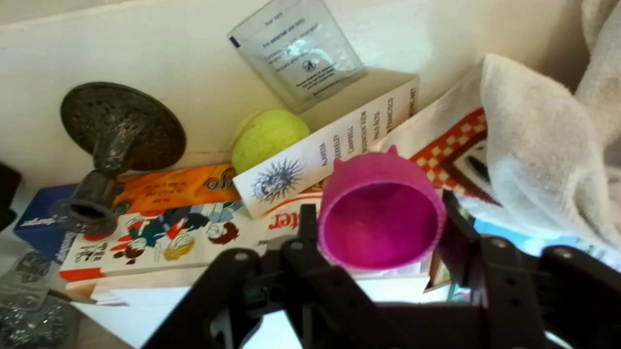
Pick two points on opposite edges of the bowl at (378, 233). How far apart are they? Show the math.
Real size ~ 5.7 cm
Edge pixels: (363, 154), (392, 268)
Size in pixels = sqrt((392 - 363)**2 + (268 - 154)**2) = 118 px
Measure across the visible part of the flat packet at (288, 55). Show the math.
Real size ~ 6.4 cm
Edge pixels: (259, 74), (338, 25)
Size in pixels = sqrt((338 - 259)**2 + (74 - 25)**2) = 93 px
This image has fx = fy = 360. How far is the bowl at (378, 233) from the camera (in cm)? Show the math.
Depth = focal length * real size / size in pixels = 360 * 5.7 / 118 = 17.4 cm
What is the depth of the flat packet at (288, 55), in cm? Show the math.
Depth = focal length * real size / size in pixels = 360 * 6.4 / 93 = 24.8 cm
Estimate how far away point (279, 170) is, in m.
0.238
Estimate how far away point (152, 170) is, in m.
0.333
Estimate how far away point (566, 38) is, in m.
0.237
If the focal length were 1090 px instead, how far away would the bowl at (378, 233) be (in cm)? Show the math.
Depth = focal length * real size / size in pixels = 1090 * 5.7 / 118 = 52.7 cm
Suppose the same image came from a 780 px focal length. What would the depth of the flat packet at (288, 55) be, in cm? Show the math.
Depth = focal length * real size / size in pixels = 780 * 6.4 / 93 = 53.7 cm
